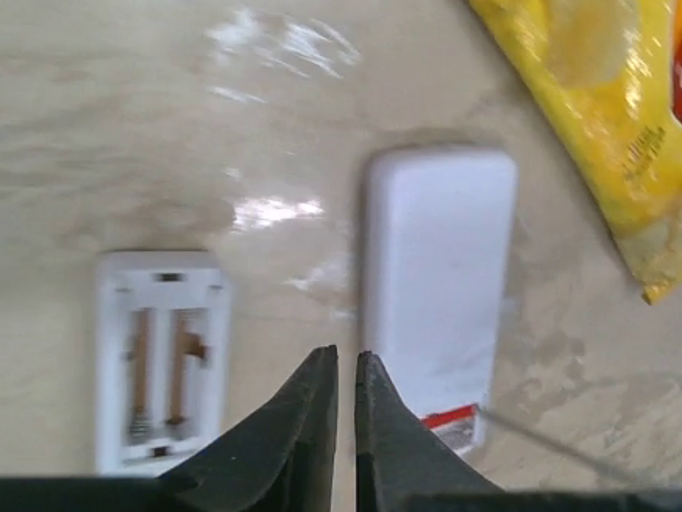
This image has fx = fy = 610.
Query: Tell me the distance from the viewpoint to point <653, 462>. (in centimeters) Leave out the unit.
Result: 35.6
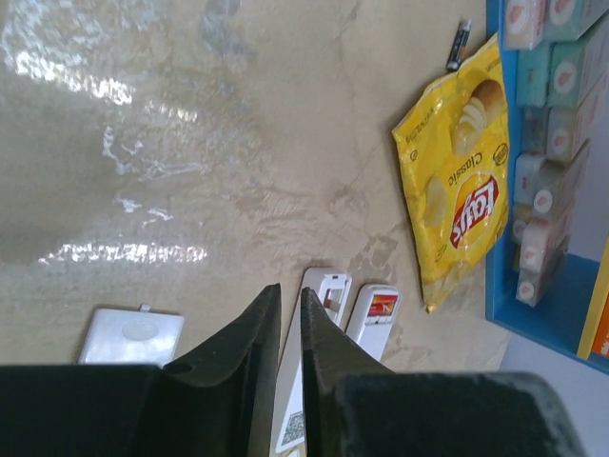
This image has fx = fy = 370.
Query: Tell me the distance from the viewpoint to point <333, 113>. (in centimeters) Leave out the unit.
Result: 25.2
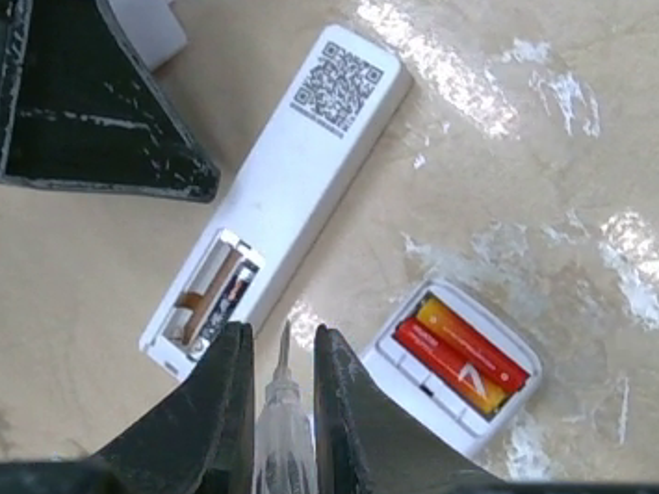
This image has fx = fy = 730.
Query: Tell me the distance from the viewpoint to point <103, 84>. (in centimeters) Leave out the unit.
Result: 23.6
